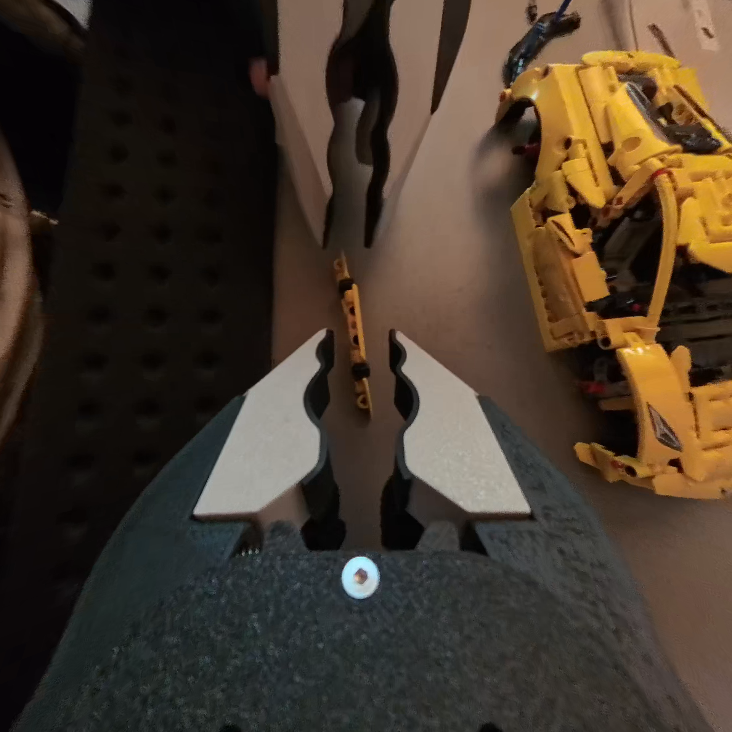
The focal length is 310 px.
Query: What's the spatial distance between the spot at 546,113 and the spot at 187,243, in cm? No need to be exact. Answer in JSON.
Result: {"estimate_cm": 21}
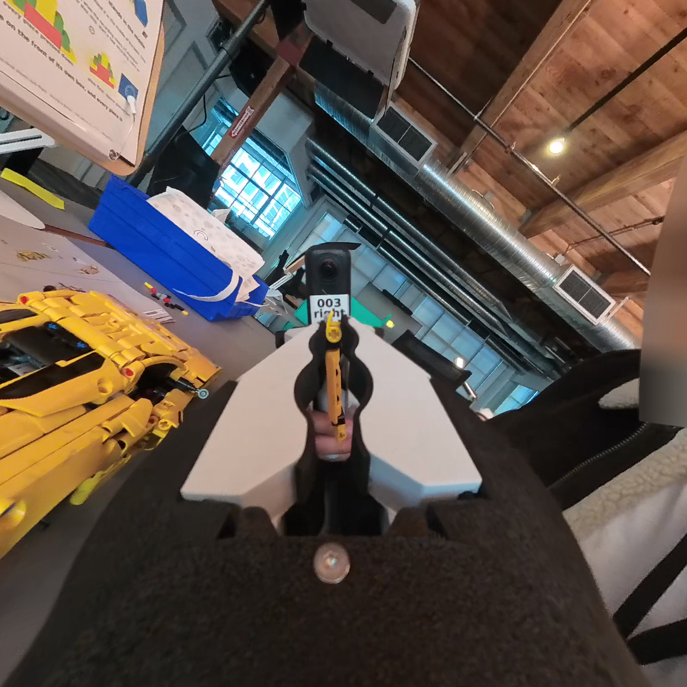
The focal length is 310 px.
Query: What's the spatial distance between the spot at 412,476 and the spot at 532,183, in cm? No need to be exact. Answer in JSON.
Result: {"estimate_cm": 454}
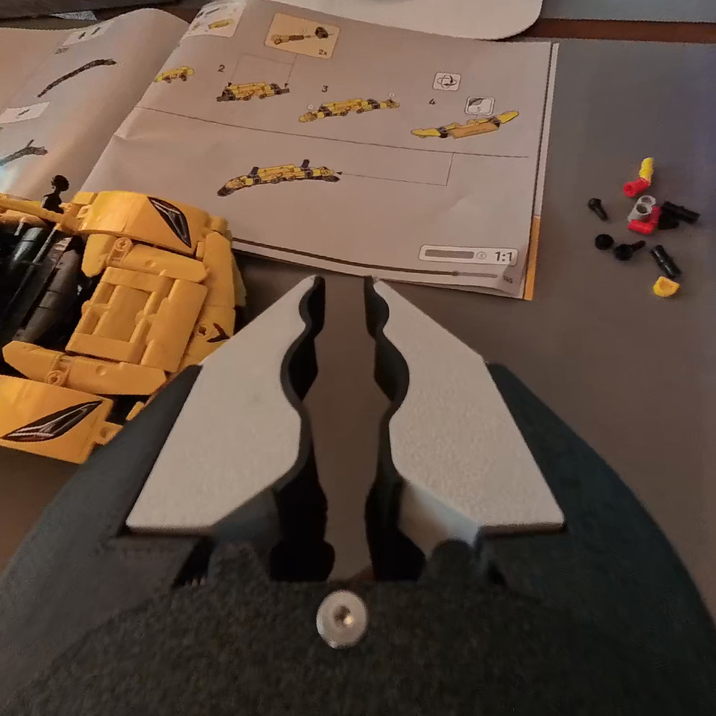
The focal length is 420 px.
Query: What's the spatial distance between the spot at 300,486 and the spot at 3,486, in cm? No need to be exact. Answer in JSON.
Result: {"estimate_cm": 20}
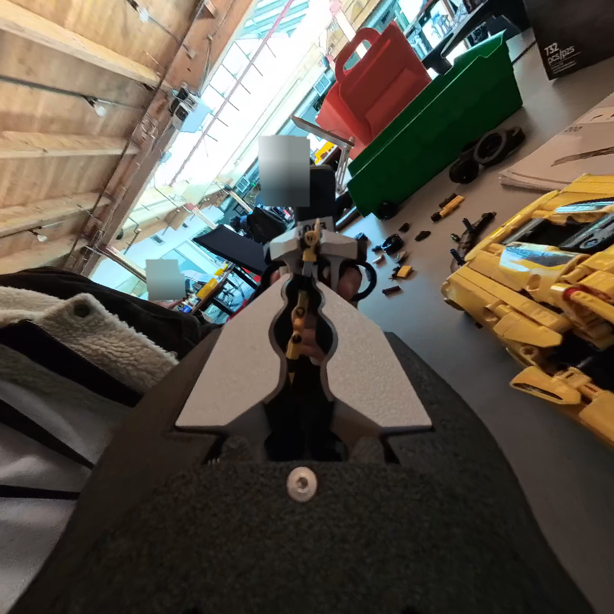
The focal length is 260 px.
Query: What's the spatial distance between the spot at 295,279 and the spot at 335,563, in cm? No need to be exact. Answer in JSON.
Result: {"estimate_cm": 11}
